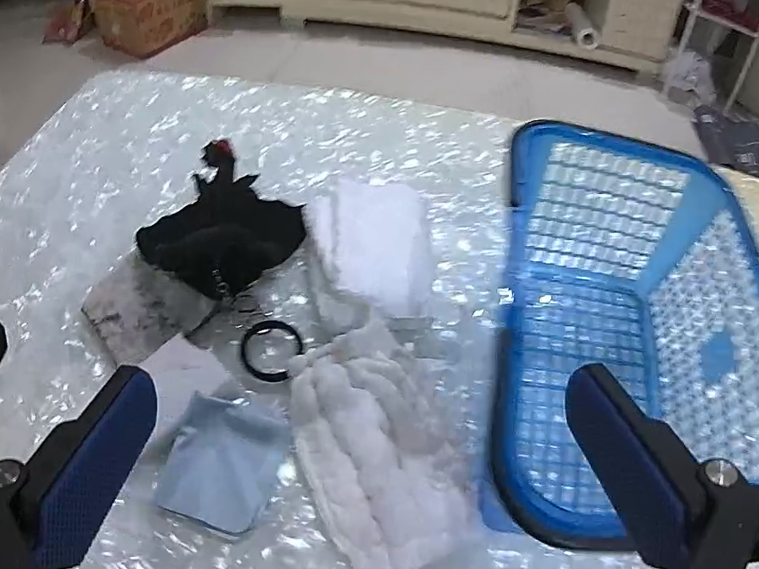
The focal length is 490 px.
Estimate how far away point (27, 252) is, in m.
0.384
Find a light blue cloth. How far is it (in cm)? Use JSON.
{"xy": [224, 469], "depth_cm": 27.1}
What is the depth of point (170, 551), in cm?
22.9
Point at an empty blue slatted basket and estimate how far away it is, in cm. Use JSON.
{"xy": [646, 345], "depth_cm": 32.7}
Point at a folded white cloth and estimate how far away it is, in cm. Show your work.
Position in the image: (371, 242)
Edges: (316, 248), (432, 248)
Size in the image = 432 - 316 = 116 px
Actual size ≈ 8.7 cm
Distance from the camera = focal length × actual size / size in the image = 490 × 8.7 / 116 = 36.8 cm
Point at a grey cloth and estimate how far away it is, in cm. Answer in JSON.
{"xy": [144, 305], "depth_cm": 34.9}
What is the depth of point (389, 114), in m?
0.538
